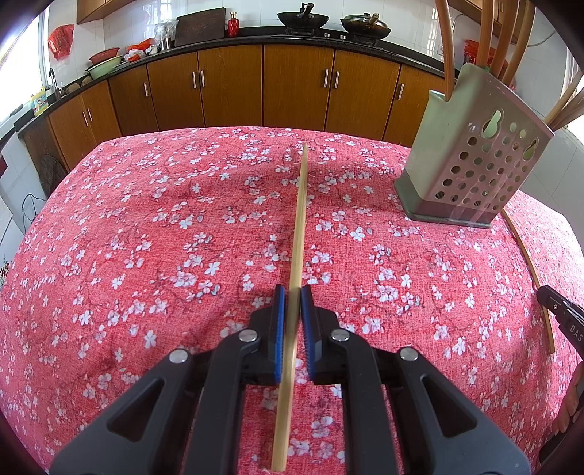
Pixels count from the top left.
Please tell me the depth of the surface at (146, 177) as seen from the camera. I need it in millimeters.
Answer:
Close to 187 millimeters.
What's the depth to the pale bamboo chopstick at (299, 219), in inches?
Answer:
Close to 5.9 inches.
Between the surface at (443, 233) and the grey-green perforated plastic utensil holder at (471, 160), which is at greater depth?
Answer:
The surface at (443, 233) lies farther out.
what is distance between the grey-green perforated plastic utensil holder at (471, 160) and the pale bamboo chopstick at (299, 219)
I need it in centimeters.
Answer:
About 14.0 centimeters apart.
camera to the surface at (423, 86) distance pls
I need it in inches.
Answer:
34.4 inches from the camera.
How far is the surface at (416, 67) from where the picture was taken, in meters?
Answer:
Roughly 0.795 meters.
